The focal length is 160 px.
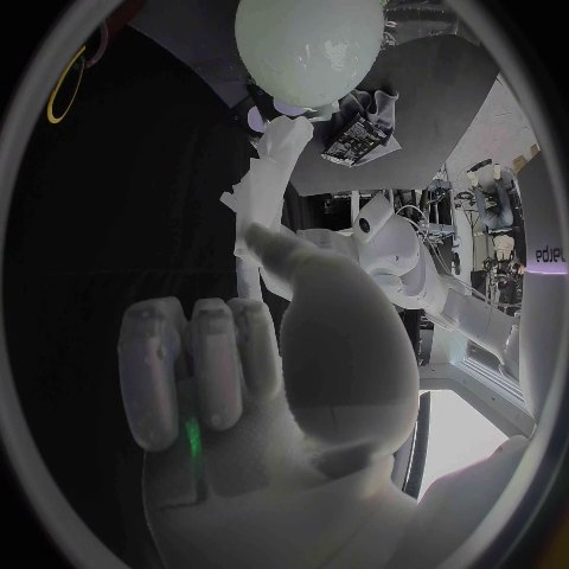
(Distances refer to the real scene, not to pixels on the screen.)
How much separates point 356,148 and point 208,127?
0.580 metres

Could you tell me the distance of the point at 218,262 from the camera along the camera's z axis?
65.8 cm

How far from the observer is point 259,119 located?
304mm

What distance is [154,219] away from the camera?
38.2 cm

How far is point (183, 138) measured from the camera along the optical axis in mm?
416

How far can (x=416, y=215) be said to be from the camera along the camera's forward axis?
0.616 metres

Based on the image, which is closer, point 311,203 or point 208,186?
point 208,186

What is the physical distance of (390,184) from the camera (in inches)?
20.34

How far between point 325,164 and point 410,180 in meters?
0.365

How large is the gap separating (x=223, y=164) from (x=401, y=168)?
73.0cm

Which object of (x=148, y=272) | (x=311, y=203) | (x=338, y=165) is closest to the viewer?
(x=148, y=272)

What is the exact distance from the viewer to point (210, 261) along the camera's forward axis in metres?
0.615

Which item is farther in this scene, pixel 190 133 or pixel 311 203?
pixel 311 203

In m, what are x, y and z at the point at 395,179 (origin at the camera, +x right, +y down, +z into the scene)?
(0.454, -0.332, 0.482)

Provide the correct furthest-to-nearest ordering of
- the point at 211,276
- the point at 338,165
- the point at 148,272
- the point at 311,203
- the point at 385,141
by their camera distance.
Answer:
the point at 311,203, the point at 211,276, the point at 338,165, the point at 148,272, the point at 385,141

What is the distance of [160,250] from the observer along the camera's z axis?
41.4cm

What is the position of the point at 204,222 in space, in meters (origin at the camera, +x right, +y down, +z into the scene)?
(-0.298, -0.196, 0.568)

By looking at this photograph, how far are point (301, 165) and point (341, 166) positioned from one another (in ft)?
0.472

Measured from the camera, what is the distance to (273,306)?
3.512 ft

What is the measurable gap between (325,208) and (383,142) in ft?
8.524

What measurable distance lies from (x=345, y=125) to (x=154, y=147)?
55.2 centimetres

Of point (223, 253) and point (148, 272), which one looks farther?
point (223, 253)

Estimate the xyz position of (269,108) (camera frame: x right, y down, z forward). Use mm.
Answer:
(-24, -314, 272)
